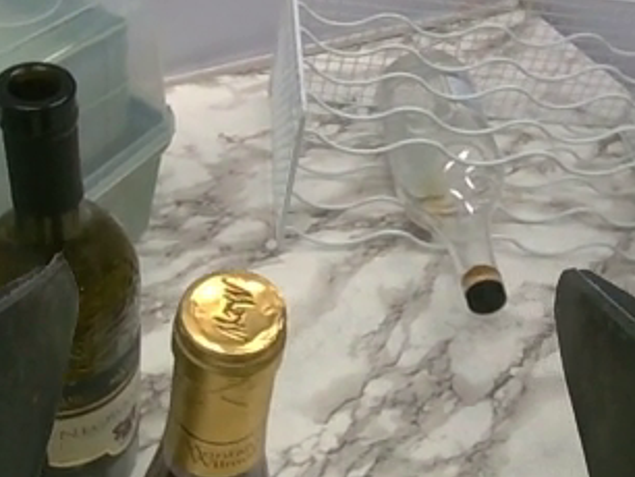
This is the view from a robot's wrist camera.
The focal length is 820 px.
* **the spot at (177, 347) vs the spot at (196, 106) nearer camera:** spot at (177, 347)
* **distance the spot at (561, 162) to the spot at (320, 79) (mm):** 251
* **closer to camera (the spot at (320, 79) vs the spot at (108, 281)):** spot at (108, 281)
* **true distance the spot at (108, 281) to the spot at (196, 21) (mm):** 459
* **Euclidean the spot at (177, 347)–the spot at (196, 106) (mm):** 567
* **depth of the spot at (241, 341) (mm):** 205
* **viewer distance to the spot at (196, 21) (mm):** 760
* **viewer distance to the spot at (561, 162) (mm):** 782
